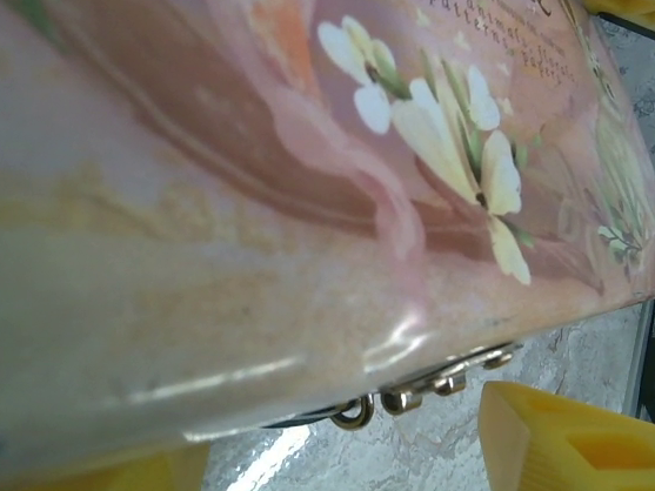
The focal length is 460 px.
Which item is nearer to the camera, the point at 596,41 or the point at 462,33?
the point at 462,33

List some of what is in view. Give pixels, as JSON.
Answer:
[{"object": "clasp", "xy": [427, 387]}]

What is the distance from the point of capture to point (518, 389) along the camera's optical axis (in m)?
0.084

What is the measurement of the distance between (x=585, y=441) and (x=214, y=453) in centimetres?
8.0

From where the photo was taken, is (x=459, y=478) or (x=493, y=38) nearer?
(x=493, y=38)

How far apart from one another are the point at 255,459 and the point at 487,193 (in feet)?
0.305

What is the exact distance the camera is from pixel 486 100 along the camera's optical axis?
6.5 cm

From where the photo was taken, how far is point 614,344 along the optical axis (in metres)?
0.321

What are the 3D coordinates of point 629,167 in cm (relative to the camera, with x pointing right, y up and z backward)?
(7.7, 2.0, -11.4)

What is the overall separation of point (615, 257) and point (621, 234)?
11mm

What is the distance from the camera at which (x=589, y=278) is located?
0.073 metres

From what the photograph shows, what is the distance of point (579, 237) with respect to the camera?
75 millimetres

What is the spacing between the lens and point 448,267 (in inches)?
1.89

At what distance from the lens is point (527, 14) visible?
89mm

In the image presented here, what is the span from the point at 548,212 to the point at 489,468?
0.170 ft

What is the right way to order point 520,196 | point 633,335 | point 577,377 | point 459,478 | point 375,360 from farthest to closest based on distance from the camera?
1. point 633,335
2. point 577,377
3. point 459,478
4. point 520,196
5. point 375,360

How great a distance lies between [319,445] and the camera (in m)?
0.131

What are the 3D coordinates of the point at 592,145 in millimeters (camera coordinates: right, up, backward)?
(56, 21, -96)
